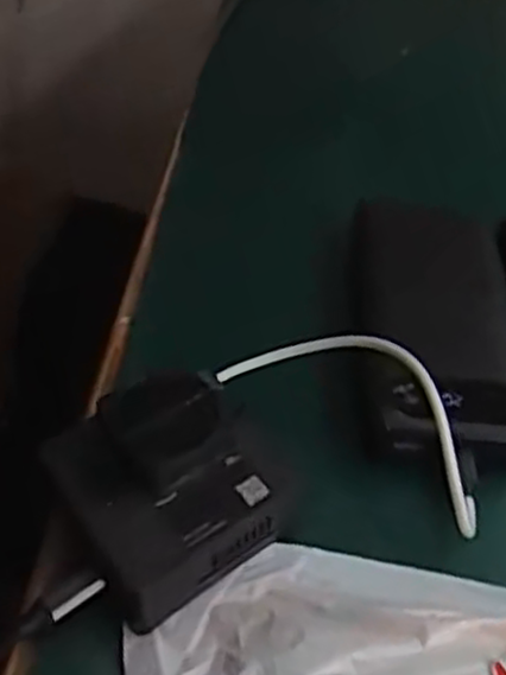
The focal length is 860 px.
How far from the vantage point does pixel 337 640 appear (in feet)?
0.985

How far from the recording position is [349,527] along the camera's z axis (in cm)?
35.2

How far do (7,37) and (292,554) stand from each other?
0.821m

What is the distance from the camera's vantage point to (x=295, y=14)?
2.242 feet

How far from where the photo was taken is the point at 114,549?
302 mm

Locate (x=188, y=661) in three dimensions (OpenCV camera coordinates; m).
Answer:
(-0.022, 0.111, 0.308)

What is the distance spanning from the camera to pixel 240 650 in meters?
0.308

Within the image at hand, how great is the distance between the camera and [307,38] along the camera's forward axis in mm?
698

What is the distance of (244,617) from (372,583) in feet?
0.164

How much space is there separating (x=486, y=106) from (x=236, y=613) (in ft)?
1.952

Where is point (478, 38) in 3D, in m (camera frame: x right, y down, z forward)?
(0.197, -0.262, 0.735)

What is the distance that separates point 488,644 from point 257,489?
9.7 centimetres

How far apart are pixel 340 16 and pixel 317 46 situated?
0.031m

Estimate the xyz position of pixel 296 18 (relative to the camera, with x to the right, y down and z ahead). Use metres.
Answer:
(0.036, -0.262, 0.685)

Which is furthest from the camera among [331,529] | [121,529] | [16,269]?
[16,269]

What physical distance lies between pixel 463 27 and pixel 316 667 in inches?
23.52

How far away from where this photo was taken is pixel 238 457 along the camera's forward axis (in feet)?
1.074

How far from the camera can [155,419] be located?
1.037 feet

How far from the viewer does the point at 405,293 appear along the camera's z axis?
1.419 feet

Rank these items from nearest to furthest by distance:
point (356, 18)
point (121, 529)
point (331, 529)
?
point (121, 529), point (331, 529), point (356, 18)

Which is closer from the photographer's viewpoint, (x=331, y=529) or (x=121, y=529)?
(x=121, y=529)

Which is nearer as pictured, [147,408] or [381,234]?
[147,408]

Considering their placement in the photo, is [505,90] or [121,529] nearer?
[121,529]
